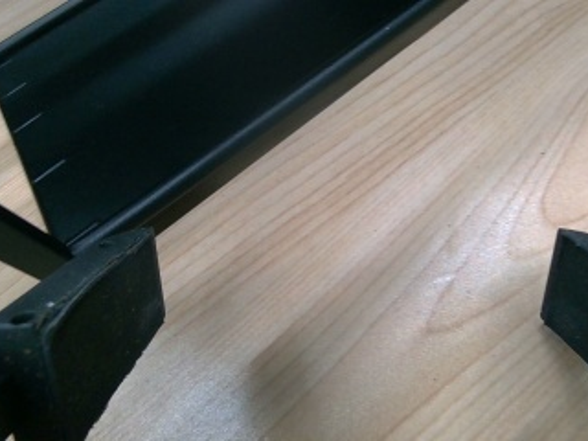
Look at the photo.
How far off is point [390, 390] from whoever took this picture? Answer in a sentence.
The picture puts point [390, 390] at a depth of 161 mm.
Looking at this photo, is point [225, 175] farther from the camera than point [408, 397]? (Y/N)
Y
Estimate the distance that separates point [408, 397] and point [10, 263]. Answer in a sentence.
From point [408, 397] to point [10, 263] it is 210 mm.
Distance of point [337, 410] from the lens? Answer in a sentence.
Relative to the camera, point [337, 410] sits at a depth of 163 mm.
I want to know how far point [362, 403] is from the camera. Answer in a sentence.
The estimated depth of point [362, 403] from the camera is 161 mm.
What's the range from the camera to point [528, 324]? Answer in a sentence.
Measured from the camera, point [528, 324] is 158 mm away.
